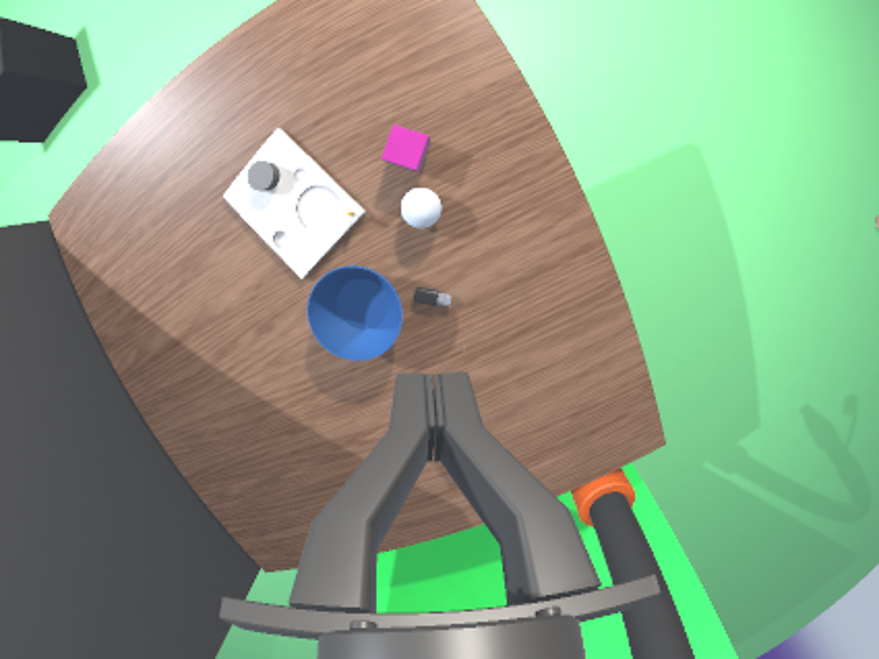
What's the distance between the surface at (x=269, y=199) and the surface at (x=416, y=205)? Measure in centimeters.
17.7 cm
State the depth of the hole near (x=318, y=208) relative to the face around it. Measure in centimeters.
0.4 cm
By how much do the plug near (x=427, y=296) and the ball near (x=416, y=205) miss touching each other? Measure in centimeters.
6.8 cm
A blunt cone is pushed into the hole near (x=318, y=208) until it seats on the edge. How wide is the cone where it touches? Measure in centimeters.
5.4 cm
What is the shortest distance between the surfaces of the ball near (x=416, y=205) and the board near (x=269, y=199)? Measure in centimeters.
4.3 cm
